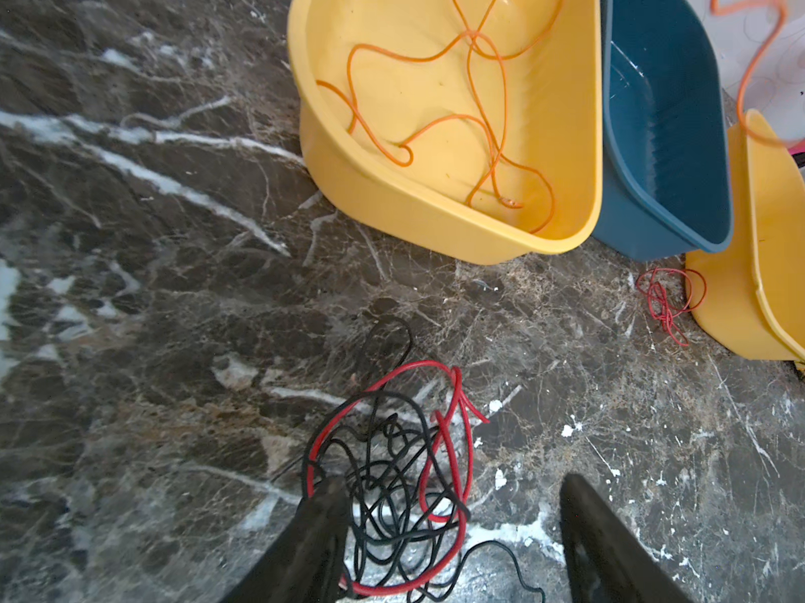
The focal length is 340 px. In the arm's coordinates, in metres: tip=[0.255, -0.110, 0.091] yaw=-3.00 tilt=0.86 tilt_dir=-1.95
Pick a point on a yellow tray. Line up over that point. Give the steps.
Yellow tray: at (560, 68)
Spot straight below the gripper: (362, 454)
Gap right in the image ≈ 0.112 m
Gap up in the image ≈ 0.235 m
Image right, in the arm's axes = (cos(yaw), sin(yaw)) = (cos(-3.00), sin(-3.00)) = (-0.990, -0.141)
Image up, in the arm's axes = (-sin(yaw), cos(yaw)) = (0.141, -0.990)
Move = gap right × image right + gap up × image up = 0.112 × (-0.990, -0.141) + 0.235 × (0.141, -0.990) = (-0.078, -0.248) m
Target = tip + move = (0.255, -0.110) + (-0.078, -0.248) = (0.177, -0.358) m
Length of the move = √((-0.078)² + (-0.248)²) = 0.260 m
Lined up to begin with (within 0.02 m)? 0.260 ≥ 0.02, so no
